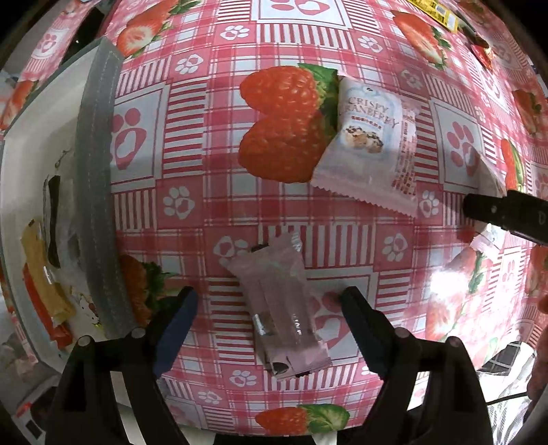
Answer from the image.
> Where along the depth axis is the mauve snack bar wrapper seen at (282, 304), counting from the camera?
~12.2 centimetres
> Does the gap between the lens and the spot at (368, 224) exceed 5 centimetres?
yes
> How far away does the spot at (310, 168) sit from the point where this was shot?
~11.1 centimetres
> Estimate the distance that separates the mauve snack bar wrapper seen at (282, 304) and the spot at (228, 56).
~17.0 centimetres
